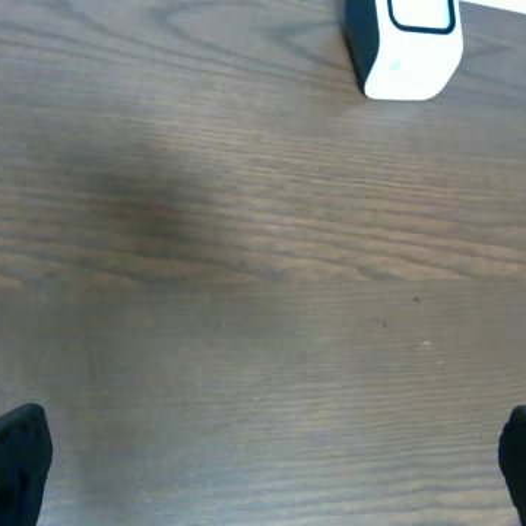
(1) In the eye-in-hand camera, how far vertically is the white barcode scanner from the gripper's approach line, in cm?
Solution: up: 7.3
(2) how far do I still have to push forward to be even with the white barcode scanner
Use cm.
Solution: 38.0
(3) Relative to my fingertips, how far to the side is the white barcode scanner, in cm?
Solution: right: 11.0
